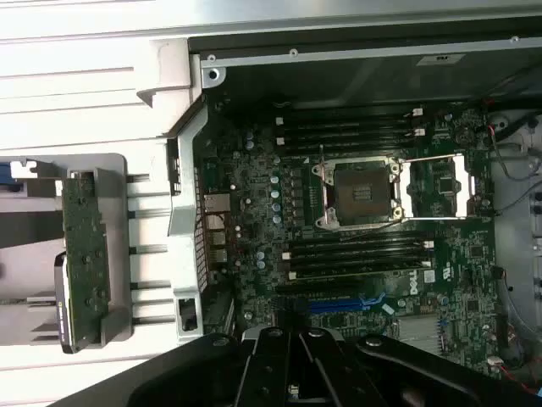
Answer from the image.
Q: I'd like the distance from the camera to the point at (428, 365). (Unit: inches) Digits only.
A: 3.5
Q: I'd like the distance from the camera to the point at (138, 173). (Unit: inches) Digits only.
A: 14.5
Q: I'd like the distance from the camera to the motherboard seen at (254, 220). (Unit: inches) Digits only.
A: 13.9
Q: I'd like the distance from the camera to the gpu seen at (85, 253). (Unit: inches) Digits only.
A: 12.1
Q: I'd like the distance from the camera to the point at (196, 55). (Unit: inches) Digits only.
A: 7.9
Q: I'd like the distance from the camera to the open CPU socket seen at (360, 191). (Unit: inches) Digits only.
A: 13.8
